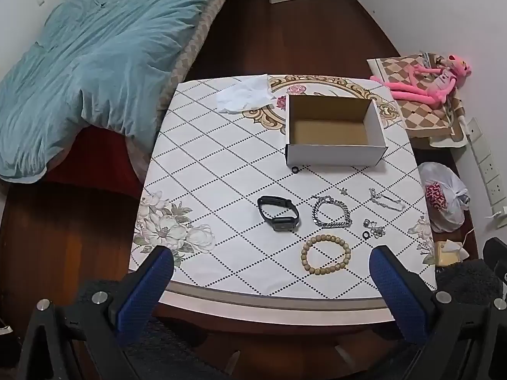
Which way, left or right, should the white tissue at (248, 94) be dragged across the image to reach the white box at (327, 129)? Return JSON. Answer: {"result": "right"}
Based on the photo, is the black watch too wide to grip with fingers that open to 5 cm? Return JSON. Answer: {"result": true}
Answer down or up: on screen, which way is the black watch from the white tissue? Return JSON. Answer: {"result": "down"}
On the screen, which way vertically is the white box at (327, 129) from the black watch? Up or down? Return JSON. Answer: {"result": "up"}
